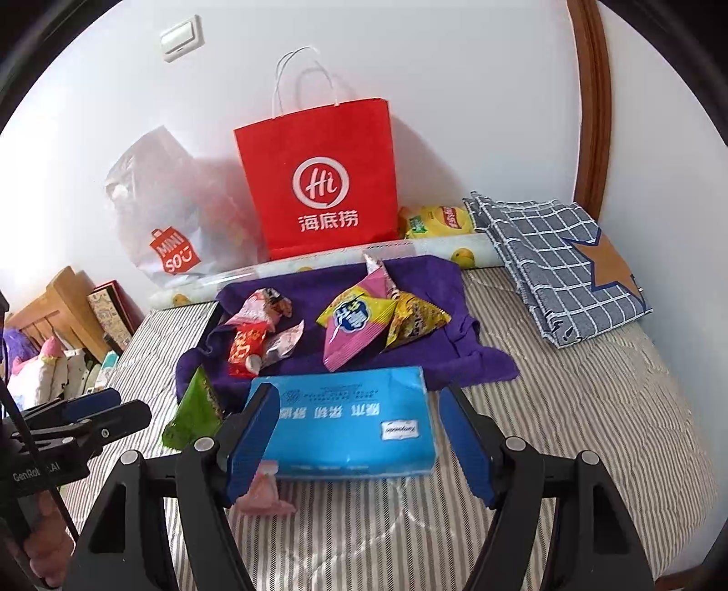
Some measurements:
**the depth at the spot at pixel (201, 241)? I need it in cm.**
40.3 cm

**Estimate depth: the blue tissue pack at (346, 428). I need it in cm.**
19.5 cm

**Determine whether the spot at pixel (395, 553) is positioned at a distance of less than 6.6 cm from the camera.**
No

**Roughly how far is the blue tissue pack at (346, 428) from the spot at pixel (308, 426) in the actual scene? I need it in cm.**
3.0 cm

